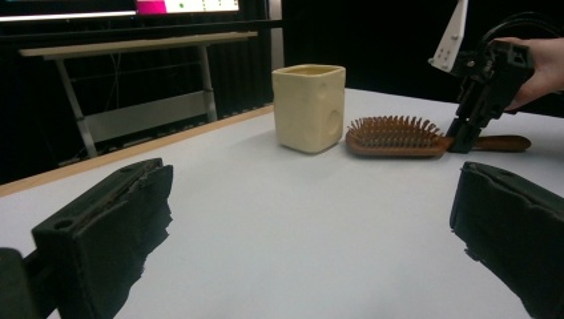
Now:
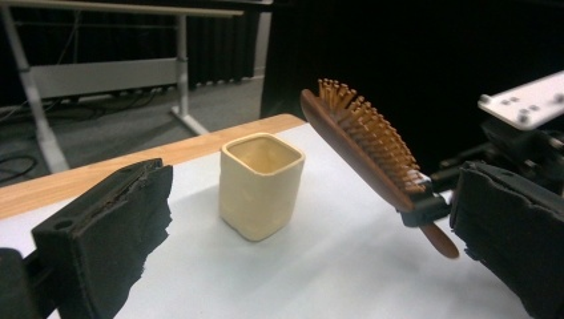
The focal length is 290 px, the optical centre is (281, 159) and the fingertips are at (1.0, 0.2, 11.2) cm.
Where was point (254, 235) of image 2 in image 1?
[312, 146]
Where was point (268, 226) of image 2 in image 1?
[323, 135]
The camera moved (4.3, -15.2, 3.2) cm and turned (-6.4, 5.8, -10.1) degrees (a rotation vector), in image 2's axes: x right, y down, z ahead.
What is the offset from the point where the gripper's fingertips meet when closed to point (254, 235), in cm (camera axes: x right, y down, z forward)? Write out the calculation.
In image 1: (312, 146)
Lens distortion: small
Corrected for the turn = (312, 146) rotated by (6.4, -5.8, 10.1) degrees = (287, 117)
Parallax in y = 117 − 235 = -118 px
Pixels from centre = 117 − 159 = -42 px
Depth = (focal length × move down − pixels from centre × move ahead) / parallax = (290 × (-15.2) − (-42) × 3.2) / (-118) = (-4408 − (-134.4)) / (-118) = -4273.6 / (-118) = 36.2 cm
Right of the camera = (x − centre x) × depth / focal length = (254 − 281) × 36.2 / 290 = -3.4 cm
Down from the camera = (y − centre y) × depth / focal length = (235 − 159) × 36.2 / 290 = 9.5 cm
From the fingertips = (right, down, depth) − fingertips = (-3.4, 9.5, 36.2) − (1.0, 0.2, 11.2) = (-4.4, 9.3, 25.0) cm
Would closing now pinch that exact spot? no
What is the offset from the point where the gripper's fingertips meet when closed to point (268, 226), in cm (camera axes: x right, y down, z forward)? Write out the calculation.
In image 1: (323, 135)
Lens distortion: small
Corrected for the turn = (323, 135) rotated by (6.4, -5.8, 10.1) degrees = (300, 108)
Parallax in y = 108 − 226 = -118 px
Pixels from centre = 108 − 159 = -51 px
Depth = (focal length × move down − pixels from centre × move ahead) / parallax = (290 × (-15.2) − (-51) × 3.2) / (-118) = (-4408 − (-163.2)) / (-118) = -4244.8 / (-118) = 36.0 cm
Right of the camera = (x − centre x) × depth / focal length = (268 − 281) × 36.0 / 290 = -1.6 cm
Down from the camera = (y − centre y) × depth / focal length = (226 − 159) × 36.0 / 290 = 8.3 cm
From the fingertips = (right, down, depth) − fingertips = (-1.6, 8.3, 36.0) − (1.0, 0.2, 11.2) = (-2.6, 8.1, 24.8) cm
Would closing now pinch that exact spot? no
